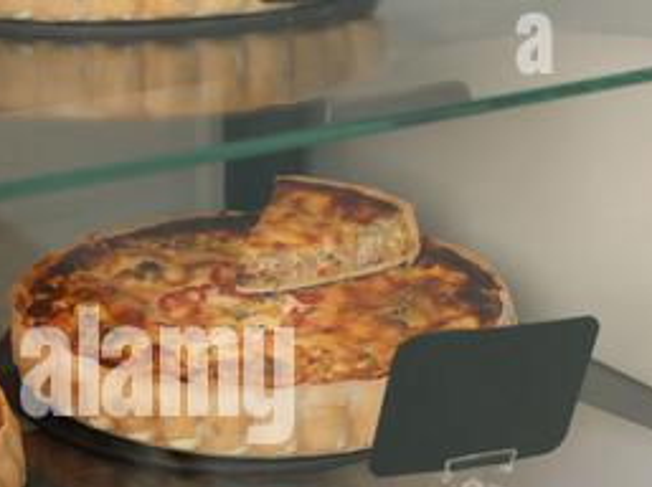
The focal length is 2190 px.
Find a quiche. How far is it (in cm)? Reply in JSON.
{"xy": [214, 300], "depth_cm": 114.8}
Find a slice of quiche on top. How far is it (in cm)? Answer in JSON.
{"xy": [326, 234], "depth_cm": 116.1}
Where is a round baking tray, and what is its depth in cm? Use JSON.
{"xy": [153, 452], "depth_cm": 107.6}
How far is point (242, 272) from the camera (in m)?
1.176
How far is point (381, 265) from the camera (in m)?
1.185
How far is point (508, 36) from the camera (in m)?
0.973
